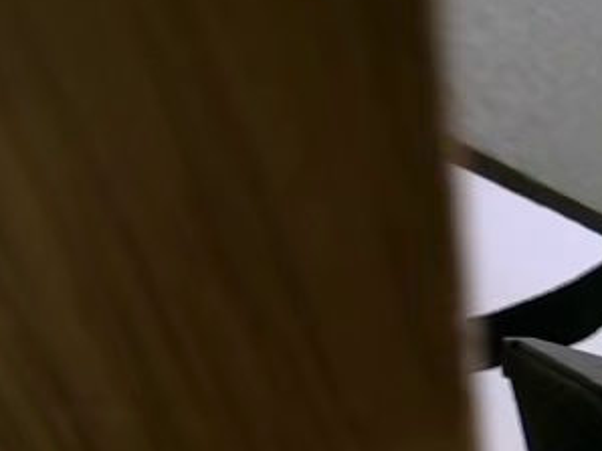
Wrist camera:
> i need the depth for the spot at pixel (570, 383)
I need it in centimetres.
7.9
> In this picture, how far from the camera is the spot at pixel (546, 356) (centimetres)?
8.6
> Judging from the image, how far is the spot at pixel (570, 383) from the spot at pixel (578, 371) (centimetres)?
0.2
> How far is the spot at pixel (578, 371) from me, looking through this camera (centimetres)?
8.0
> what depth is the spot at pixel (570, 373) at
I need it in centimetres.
8.0
